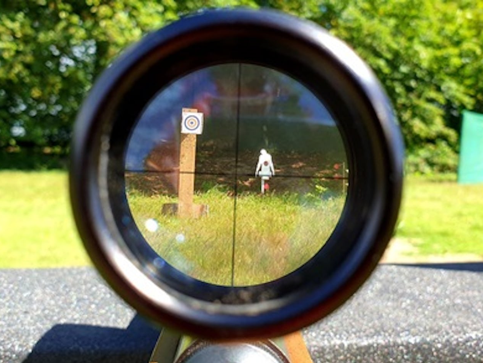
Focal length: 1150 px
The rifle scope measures 4.3 cm across.
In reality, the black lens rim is 4.0 cm wide.
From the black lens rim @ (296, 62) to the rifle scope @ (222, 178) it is 2.3 cm.
